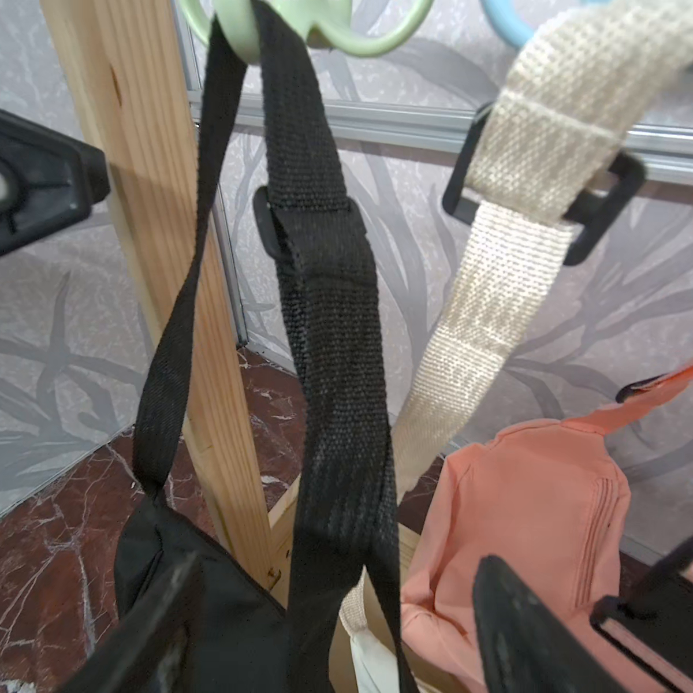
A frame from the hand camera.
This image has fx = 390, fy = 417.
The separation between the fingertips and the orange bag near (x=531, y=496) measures 33.0 cm.
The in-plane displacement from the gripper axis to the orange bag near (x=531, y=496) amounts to 17.9 cm right and 18.8 cm down.
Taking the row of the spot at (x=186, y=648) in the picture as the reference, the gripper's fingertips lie above it.
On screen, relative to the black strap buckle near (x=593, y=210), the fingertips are lower.
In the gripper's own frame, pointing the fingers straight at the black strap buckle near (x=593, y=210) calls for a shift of 6.0 cm right and 7.4 cm up.
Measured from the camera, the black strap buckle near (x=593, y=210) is 9.1 cm away.
